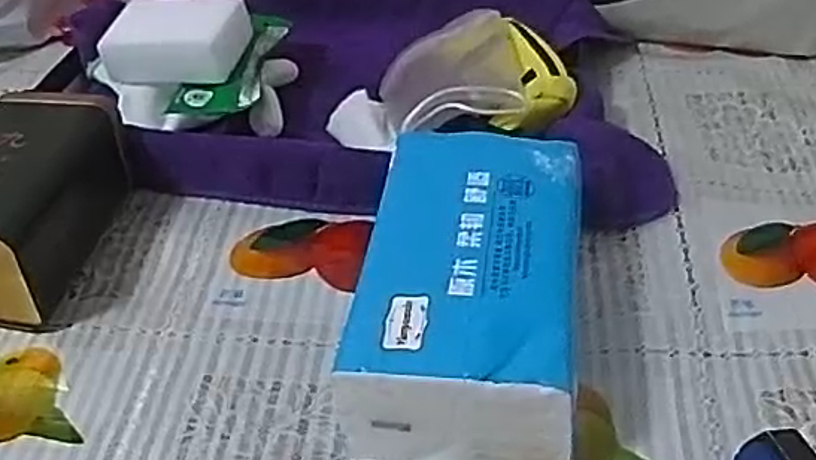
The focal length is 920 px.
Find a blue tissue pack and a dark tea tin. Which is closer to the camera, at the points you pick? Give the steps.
Blue tissue pack: at (469, 288), depth ~ 34.9 cm
Dark tea tin: at (9, 224), depth ~ 40.5 cm
Comparison: 34.9 < 40.5
Answer: blue tissue pack
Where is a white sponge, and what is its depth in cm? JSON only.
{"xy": [178, 38], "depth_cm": 52.3}
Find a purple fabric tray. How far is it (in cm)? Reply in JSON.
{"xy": [239, 163], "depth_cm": 49.3}
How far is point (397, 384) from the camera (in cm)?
32.5
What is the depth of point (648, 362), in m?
0.386
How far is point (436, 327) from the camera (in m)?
0.336
